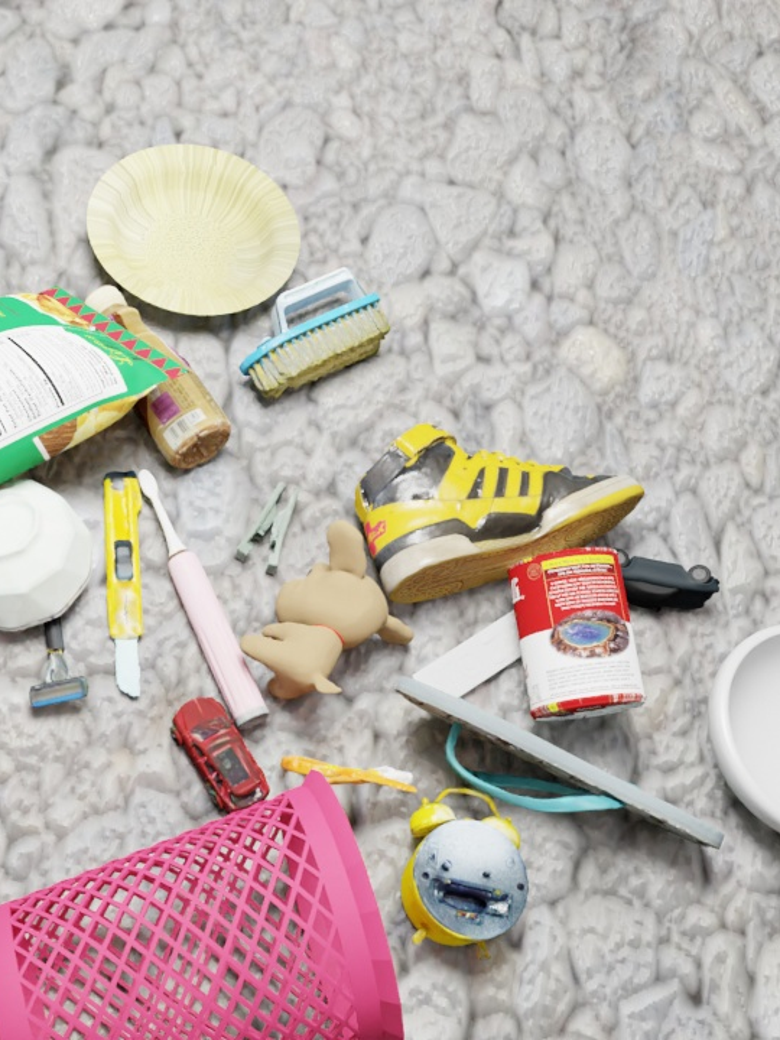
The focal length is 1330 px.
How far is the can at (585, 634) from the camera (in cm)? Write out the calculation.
Edge pixels: (560, 550), (589, 717)
Physical size across the view ≈ 12.9 cm
Size in the image = √((589 − 560)² + (717 − 550)²) = 169 px
Depth = focal length × physical size ÷ size in the image = 1330 × 12.9 ÷ 169 = 101.5 cm
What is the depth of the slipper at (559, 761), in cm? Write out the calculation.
Edge pixels: (396, 682), (721, 843)
Physical size across the view ≈ 26.6 cm
Size in the image = √((721 − 396)² + (843 − 682)²) = 363 px
Depth = focal length × physical size ÷ size in the image = 1330 × 26.6 ÷ 363 = 97.5 cm
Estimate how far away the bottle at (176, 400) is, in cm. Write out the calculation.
Edge pixels: (96, 289), (210, 460)
Physical size across the view ≈ 16.8 cm
Size in the image = √((210 − 96)² + (460 − 289)²) = 206 px
Depth = focal length × physical size ÷ size in the image = 1330 × 16.8 ÷ 206 = 108.5 cm
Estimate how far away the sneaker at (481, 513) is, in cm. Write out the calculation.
Edge pixels: (377, 573), (642, 485)
Physical size across the view ≈ 22.5 cm
Size in the image = √((642 − 377)² + (573 − 485)²) = 279 px
Depth = focal length × physical size ÷ size in the image = 1330 × 22.5 ÷ 279 = 107.3 cm
